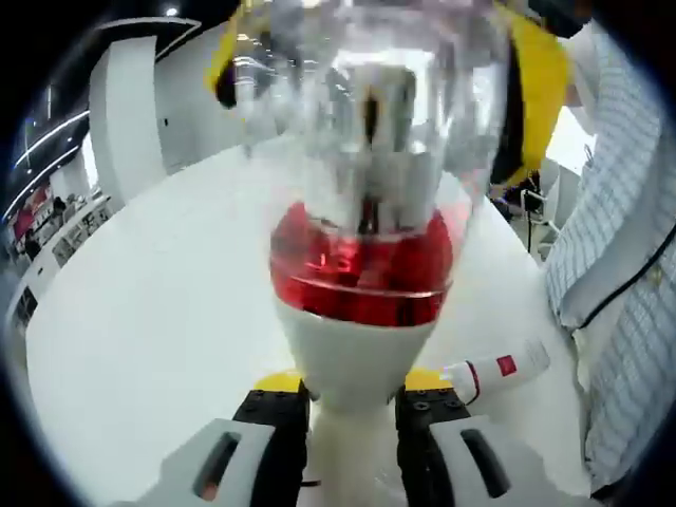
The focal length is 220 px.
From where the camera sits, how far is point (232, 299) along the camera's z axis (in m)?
0.197

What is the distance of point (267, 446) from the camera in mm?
43

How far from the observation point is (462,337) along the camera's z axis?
0.167m

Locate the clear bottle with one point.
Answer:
[364,211]

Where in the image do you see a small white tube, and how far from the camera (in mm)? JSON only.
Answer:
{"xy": [496, 372], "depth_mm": 111}

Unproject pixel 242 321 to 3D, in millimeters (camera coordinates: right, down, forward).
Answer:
(-94, 48, 178)

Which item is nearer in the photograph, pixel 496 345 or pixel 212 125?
pixel 496 345

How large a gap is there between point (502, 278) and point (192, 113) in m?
3.398

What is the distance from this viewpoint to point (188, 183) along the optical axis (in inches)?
21.43

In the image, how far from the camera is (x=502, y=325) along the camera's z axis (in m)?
0.173

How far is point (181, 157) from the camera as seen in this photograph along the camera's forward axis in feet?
7.246

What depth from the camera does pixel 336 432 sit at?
0.369 feet

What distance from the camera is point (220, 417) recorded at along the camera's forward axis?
0.111 m

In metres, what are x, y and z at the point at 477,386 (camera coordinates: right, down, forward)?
(0.081, 0.074, 0.108)

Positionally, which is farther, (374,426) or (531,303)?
(531,303)

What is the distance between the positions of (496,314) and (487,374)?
0.317 feet

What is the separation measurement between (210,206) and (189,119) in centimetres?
298.1

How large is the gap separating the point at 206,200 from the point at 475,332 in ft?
1.729

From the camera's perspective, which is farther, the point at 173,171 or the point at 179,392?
the point at 173,171
